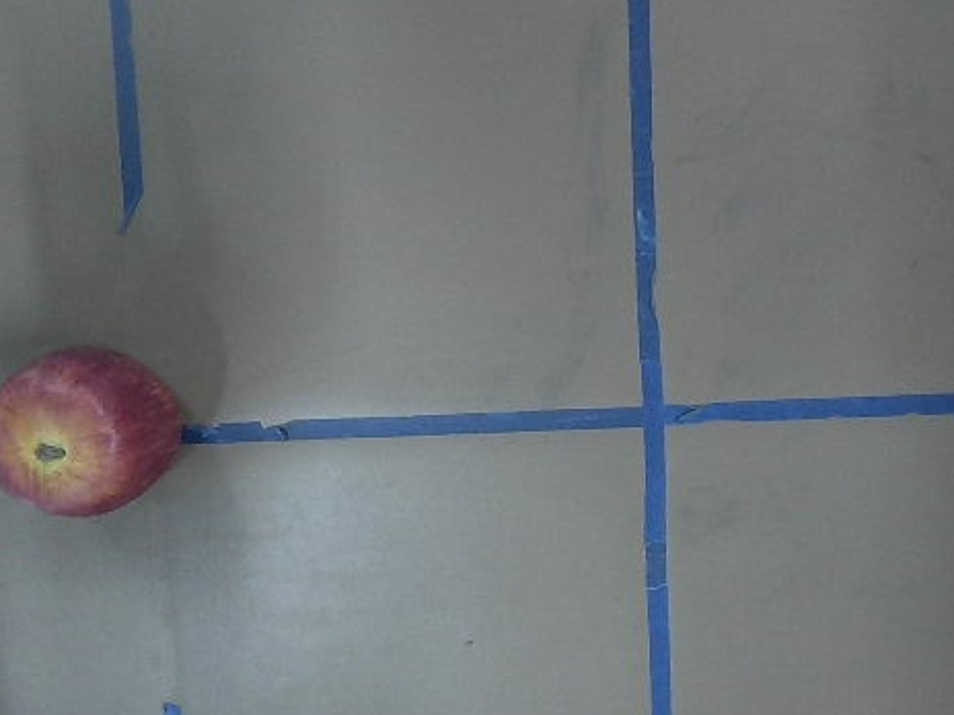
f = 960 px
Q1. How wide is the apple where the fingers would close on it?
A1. I'd estimate 78 millimetres.

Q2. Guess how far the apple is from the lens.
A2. It's 412 millimetres away.

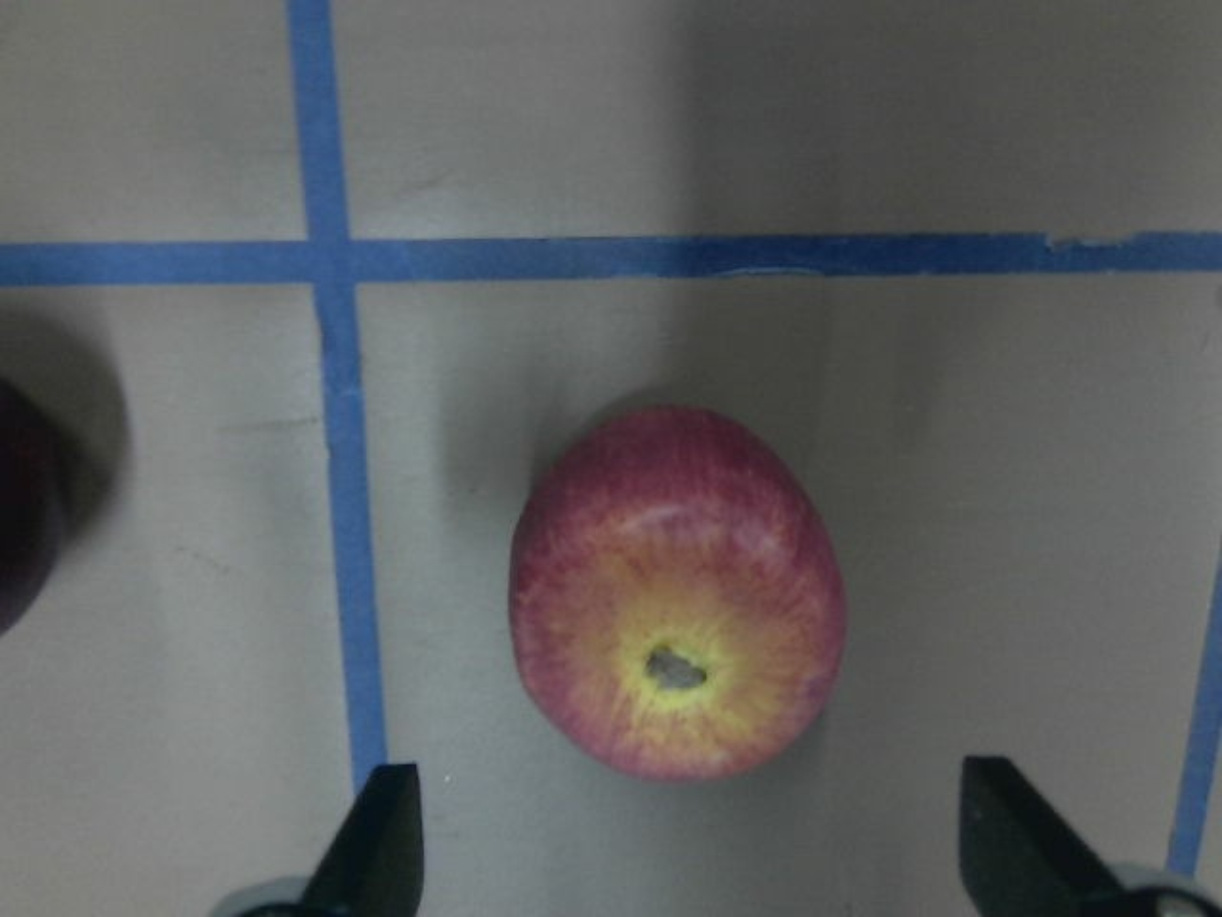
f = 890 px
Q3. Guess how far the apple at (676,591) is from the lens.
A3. It's 170 millimetres away.

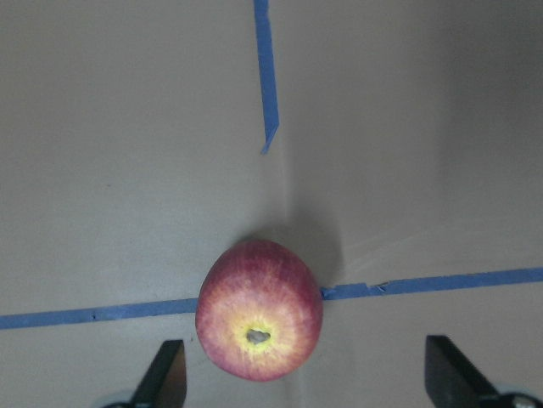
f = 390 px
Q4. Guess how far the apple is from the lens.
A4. It's 199 millimetres away.

